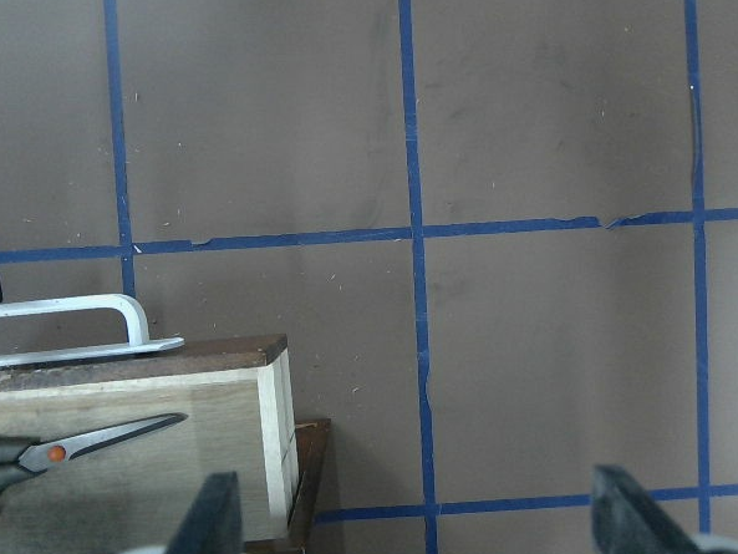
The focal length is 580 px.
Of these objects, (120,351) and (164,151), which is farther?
(164,151)

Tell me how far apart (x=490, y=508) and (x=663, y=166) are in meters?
0.328

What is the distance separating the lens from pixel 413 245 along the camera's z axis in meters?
0.488

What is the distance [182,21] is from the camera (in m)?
0.474

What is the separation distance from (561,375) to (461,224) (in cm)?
15.6

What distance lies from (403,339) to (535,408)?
0.129m

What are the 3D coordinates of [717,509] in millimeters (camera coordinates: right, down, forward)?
(305, 204, 504)

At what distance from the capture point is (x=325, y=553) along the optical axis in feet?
1.646

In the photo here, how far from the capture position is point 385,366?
0.494m

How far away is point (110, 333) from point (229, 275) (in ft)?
0.369

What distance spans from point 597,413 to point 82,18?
54.6 centimetres

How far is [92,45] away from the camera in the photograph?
475mm

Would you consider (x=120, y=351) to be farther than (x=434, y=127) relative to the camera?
No

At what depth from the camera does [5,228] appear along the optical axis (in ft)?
1.583

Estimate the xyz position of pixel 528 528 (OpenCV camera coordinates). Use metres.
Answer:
(0.138, 0.219, 0.503)

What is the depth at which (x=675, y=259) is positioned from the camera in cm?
49.2

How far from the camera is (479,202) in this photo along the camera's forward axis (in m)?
0.487

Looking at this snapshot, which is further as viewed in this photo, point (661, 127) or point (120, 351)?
point (661, 127)

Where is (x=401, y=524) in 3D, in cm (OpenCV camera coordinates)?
(2.8, 21.5, 50.2)

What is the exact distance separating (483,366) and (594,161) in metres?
0.197

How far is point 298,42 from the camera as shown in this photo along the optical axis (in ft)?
1.564
